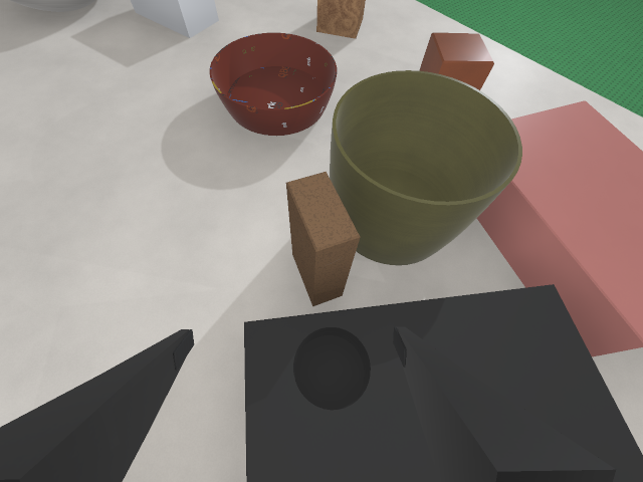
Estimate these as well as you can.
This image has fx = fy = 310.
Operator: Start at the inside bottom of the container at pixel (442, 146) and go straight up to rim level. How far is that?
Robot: ~3.1 in
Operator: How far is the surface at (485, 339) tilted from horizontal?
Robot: ~0°
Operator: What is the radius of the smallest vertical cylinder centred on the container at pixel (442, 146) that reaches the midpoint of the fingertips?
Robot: ~5.0 in
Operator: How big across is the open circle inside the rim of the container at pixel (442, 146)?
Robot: ~3.8 in
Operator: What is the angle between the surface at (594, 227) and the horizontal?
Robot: ~0°
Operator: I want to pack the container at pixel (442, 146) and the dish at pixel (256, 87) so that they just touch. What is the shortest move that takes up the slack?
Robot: ~2.1 in
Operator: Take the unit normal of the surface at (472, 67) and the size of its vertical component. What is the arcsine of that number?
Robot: ~3°
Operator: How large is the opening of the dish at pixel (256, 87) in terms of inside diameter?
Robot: ~4.2 in
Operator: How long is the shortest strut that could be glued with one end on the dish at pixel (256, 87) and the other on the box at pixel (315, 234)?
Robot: ~4.2 in
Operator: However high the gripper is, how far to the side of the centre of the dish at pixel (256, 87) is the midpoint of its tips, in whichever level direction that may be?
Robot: ~9.3 in
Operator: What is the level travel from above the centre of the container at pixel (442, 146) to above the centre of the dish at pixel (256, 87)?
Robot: ~6.2 in
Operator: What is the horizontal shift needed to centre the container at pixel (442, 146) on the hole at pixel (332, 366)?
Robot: ~5.0 in
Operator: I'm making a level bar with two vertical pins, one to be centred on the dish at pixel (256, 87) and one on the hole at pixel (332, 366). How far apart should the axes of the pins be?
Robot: ~9.7 in
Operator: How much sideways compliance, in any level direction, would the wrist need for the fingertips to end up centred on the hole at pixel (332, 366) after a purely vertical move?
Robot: ~0.7 in
